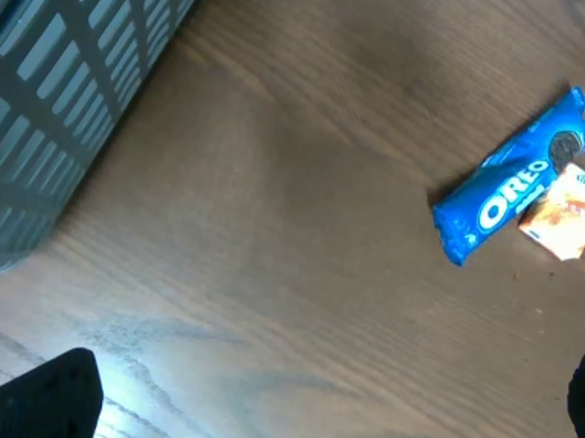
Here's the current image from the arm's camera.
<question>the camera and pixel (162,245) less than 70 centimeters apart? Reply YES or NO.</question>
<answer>YES</answer>
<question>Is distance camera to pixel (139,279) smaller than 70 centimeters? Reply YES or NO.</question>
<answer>YES</answer>
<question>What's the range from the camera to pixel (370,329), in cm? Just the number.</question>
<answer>40.2</answer>
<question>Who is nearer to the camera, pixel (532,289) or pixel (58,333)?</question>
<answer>pixel (58,333)</answer>
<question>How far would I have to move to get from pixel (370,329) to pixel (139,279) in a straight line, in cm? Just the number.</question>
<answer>18.4</answer>
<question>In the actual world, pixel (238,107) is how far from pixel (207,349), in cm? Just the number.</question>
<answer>19.1</answer>
